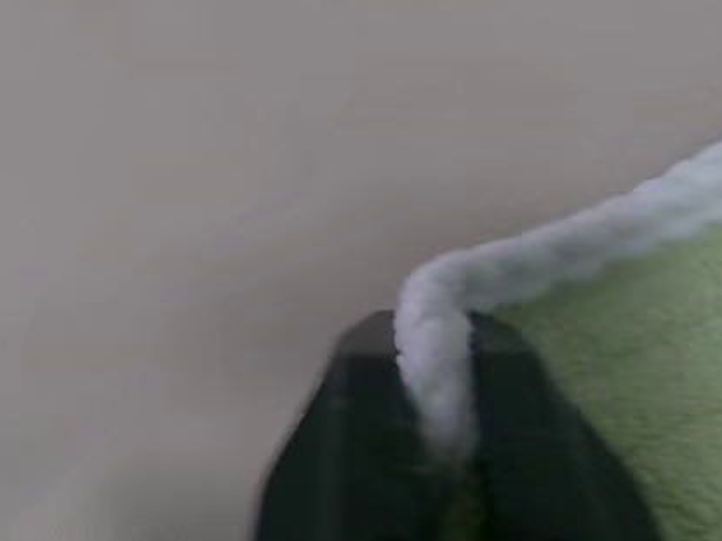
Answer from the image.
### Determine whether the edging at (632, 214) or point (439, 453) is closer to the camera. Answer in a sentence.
Point (439, 453) is closer.

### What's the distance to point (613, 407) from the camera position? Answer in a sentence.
It's roughly 8.9 cm from the lens.

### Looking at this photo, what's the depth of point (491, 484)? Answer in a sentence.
I'd say 6.2 cm.

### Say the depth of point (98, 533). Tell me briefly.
Roughly 10.3 cm from the viewpoint.

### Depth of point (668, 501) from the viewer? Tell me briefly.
Close to 8.2 cm.

